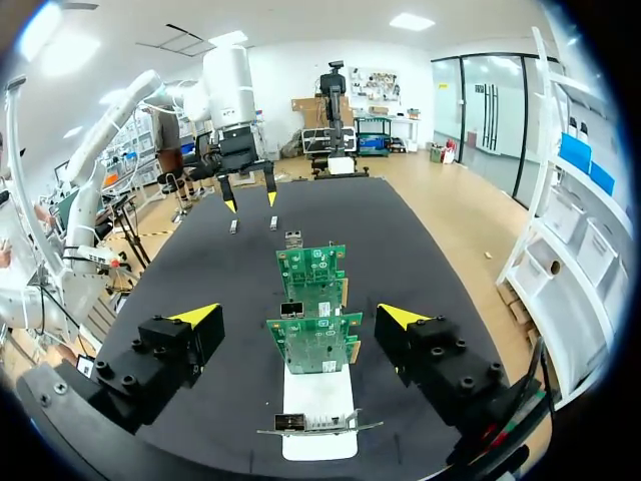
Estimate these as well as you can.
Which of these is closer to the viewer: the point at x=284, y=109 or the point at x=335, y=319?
The point at x=335, y=319.
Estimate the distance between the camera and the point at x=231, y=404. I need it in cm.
18.5 cm.
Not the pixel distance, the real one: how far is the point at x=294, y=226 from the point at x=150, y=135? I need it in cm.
450.8 cm.
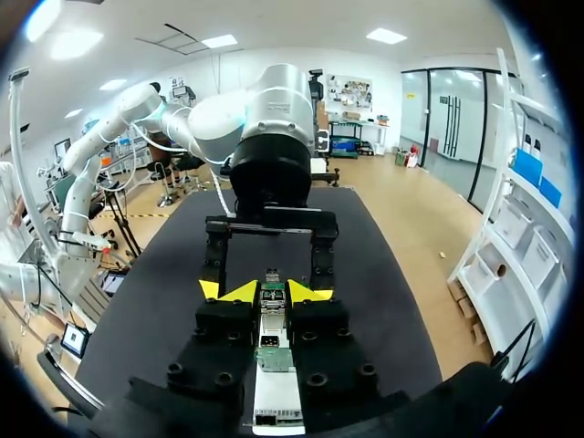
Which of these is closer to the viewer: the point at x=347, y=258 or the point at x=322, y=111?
The point at x=347, y=258.
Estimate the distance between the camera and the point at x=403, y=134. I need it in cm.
358.5 cm.
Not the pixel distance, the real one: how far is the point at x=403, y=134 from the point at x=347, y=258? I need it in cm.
462.2 cm.
